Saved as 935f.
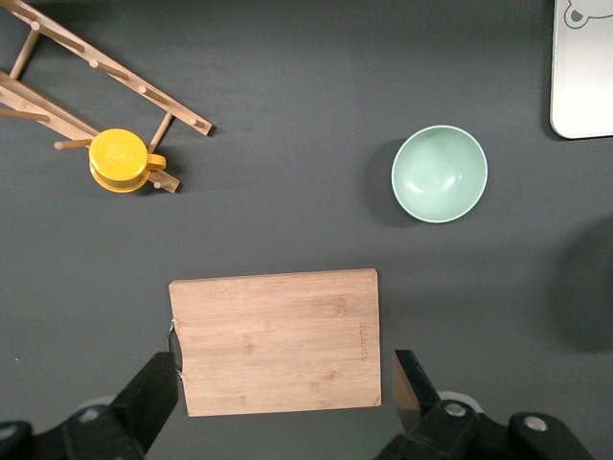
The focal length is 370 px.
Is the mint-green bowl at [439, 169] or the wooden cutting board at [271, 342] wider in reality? wooden cutting board
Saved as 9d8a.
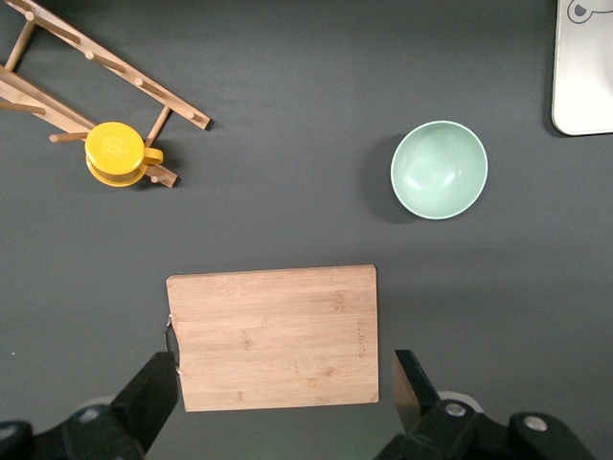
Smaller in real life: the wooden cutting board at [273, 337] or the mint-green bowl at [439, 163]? mint-green bowl
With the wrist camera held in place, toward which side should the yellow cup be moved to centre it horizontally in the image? right
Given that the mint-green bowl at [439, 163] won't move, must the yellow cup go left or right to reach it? right
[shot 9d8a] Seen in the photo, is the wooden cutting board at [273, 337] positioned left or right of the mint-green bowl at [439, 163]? left
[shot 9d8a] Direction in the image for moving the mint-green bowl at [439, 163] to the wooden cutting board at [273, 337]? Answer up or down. down
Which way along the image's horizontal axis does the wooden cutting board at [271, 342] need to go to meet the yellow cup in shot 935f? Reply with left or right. left
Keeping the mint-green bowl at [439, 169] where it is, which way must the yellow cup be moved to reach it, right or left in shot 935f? right
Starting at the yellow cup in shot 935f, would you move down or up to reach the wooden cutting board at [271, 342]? down
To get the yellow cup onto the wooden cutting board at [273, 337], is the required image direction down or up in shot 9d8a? down
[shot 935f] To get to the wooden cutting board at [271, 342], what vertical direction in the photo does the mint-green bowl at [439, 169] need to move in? down
